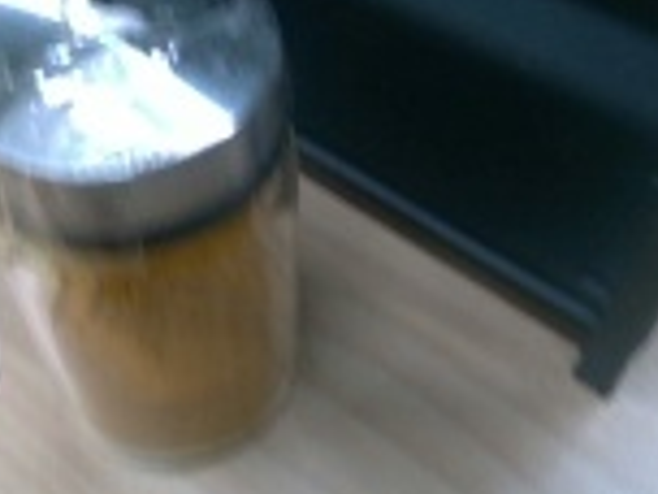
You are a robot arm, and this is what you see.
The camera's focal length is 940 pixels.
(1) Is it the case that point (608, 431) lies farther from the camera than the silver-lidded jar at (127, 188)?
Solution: yes
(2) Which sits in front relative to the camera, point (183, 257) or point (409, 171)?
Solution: The nearer one is point (183, 257).
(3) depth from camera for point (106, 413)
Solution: 19.2 cm from the camera.
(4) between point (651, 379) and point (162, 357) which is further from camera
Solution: I think point (651, 379).
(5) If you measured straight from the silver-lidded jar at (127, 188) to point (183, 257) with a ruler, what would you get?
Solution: I'd say 1.8 cm.
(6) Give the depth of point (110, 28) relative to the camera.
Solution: I'd estimate 14.8 cm.
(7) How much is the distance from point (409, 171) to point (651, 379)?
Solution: Roughly 7.5 cm.
